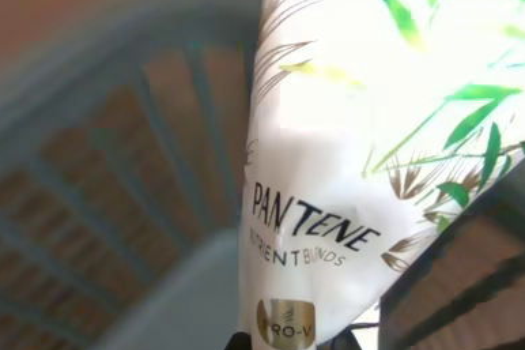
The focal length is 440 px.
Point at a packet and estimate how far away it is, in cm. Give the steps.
Pixel: (435, 53)
Edge pixels: (263, 6), (480, 192)
Apparent span = √((480 - 263)² + (192 - 6)²) = 286 px
Physical span ≈ 5.0 cm
Depth = focal length × physical span / apparent span = 440 × 5.0 / 286 = 7.7 cm
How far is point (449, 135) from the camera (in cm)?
7.3
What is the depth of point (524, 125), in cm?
7.3
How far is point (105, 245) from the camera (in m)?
0.322
